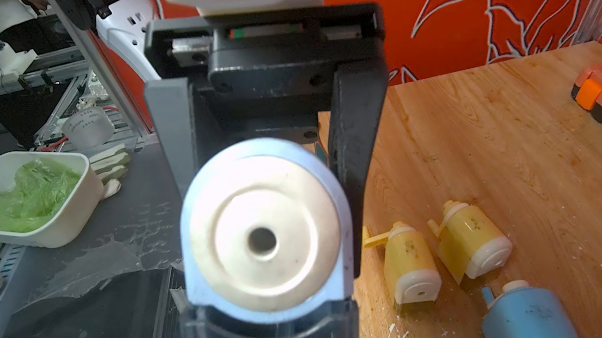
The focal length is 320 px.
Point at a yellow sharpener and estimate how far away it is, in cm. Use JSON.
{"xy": [475, 246], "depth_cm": 36.0}
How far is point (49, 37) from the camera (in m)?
1.074
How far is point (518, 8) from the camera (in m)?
0.687
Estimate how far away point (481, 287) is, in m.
0.407
